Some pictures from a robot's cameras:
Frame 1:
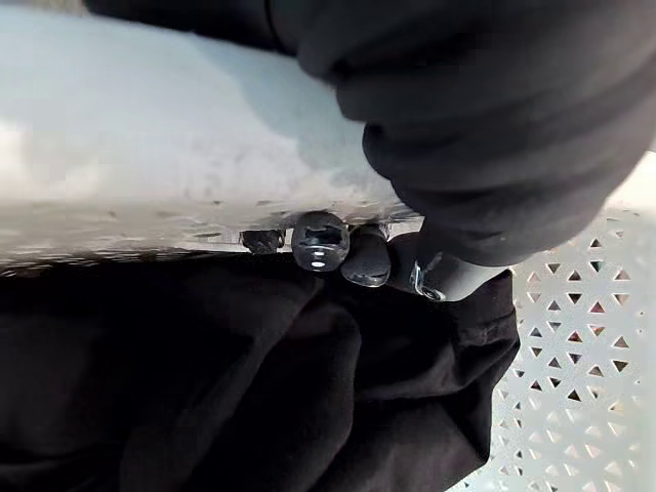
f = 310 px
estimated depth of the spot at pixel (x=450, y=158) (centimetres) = 5.6
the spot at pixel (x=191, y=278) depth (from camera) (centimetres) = 12.2
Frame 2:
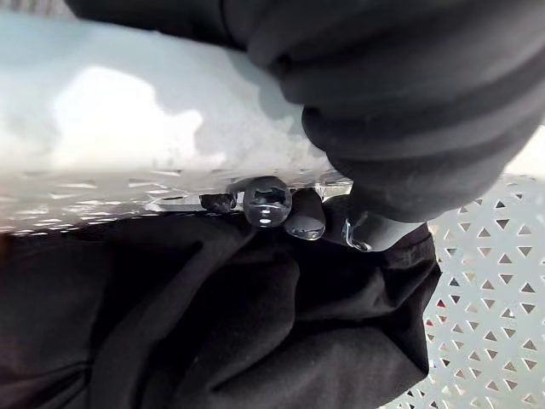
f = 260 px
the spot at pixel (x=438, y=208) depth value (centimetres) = 7.6
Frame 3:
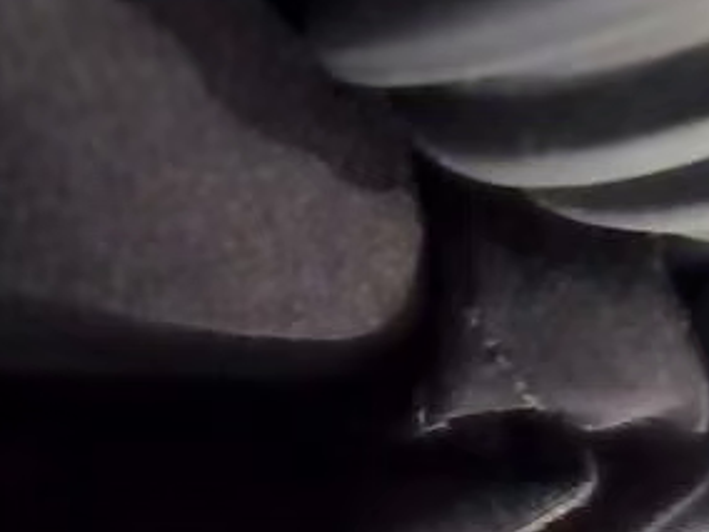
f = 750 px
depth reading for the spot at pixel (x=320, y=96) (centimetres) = 6.2
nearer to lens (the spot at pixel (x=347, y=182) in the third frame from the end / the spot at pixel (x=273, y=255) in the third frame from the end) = spot at pixel (x=347, y=182) in the third frame from the end
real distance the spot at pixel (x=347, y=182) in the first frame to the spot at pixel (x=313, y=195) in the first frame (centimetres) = 0.9
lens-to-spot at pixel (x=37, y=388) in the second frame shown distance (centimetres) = 9.3
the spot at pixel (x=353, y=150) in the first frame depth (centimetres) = 6.6
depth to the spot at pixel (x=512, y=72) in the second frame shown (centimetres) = 4.3
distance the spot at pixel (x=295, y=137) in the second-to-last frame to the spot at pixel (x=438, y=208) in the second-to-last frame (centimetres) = 4.7
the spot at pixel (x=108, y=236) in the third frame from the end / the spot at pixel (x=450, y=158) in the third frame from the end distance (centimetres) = 8.6
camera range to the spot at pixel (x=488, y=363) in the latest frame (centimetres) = 7.0
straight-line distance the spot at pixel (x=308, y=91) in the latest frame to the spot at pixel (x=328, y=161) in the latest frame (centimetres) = 0.6
